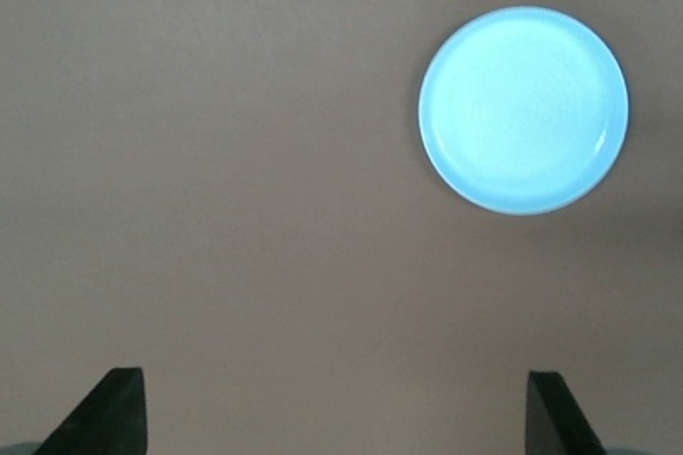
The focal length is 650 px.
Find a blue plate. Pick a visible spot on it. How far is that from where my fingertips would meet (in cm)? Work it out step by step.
Where the fingertips would meet: pixel (335, 407), depth: about 16.4 cm
Blue plate: pixel (521, 109), depth: about 59.7 cm
Ahead = object depth - fingertip depth = 59.7 - 16.4 = 43.3 cm
Right of the fingertips: about 14.5 cm
Down from the fingertips: about -11.1 cm
Total distance = sqrt(ahead^2 + right^2 + down^2) = sqrt(43.3^2 + 14.5^2 + (-11.1)^2) = 47.0 cm
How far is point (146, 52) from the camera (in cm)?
64.3
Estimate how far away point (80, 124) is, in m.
0.663
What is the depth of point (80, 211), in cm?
67.8
